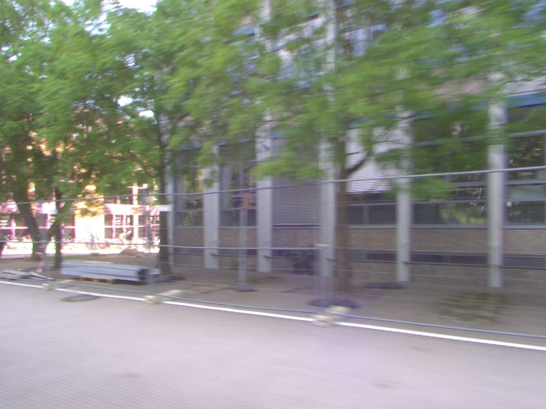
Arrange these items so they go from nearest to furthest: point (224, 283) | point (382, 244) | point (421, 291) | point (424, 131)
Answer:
point (424, 131) → point (421, 291) → point (224, 283) → point (382, 244)

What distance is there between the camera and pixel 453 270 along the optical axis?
41.7 feet

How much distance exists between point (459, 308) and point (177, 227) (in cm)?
1453

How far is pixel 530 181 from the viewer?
11840 mm

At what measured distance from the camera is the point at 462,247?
1260cm

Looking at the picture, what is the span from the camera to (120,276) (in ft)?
32.4

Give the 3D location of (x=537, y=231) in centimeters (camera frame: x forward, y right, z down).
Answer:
(1163, 760, 76)

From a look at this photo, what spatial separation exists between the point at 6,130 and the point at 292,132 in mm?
10490

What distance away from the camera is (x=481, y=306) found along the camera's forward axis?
22.7 feet

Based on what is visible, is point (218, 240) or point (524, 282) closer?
point (524, 282)

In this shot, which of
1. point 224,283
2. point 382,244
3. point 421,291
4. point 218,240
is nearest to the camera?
point 421,291

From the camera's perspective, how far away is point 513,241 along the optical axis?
39.0 feet

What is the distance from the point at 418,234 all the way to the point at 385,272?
1653mm

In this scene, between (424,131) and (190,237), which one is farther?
(190,237)

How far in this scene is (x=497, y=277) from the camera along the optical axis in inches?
461

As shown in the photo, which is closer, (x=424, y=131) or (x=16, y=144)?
(x=424, y=131)

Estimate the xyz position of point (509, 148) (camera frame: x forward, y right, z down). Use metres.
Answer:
(5.52, 3.19, -0.72)

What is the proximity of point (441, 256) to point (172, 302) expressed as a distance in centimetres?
900

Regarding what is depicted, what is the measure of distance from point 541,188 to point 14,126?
14.4 m

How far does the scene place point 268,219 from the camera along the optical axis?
1637cm

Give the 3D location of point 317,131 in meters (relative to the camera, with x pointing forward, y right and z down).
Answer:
(5.65, 0.60, -0.96)

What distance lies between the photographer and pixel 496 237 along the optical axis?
11.7 metres

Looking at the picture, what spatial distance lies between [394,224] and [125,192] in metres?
8.77
